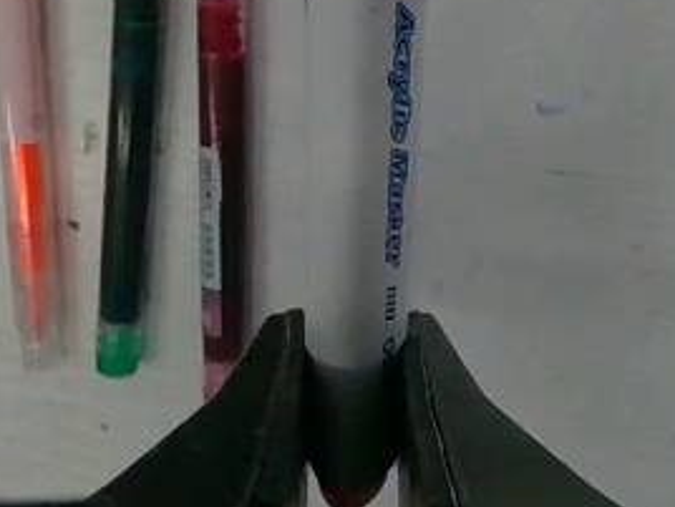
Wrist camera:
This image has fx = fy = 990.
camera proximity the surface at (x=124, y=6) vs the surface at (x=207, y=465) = The surface at (x=207, y=465).
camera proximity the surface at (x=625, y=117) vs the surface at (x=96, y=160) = The surface at (x=625, y=117).
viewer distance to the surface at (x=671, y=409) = 20.0cm.
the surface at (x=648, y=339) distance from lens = 19.6cm.
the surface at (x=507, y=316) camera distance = 20.1cm.
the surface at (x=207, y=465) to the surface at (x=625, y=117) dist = 12.2cm.
